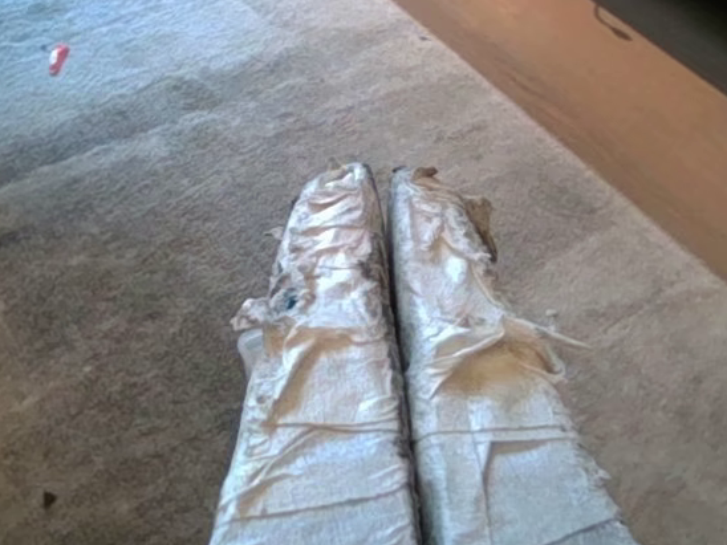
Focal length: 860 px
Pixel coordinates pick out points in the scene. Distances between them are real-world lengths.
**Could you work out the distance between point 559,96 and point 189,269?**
606mm

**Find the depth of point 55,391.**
823mm

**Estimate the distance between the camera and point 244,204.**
1011mm

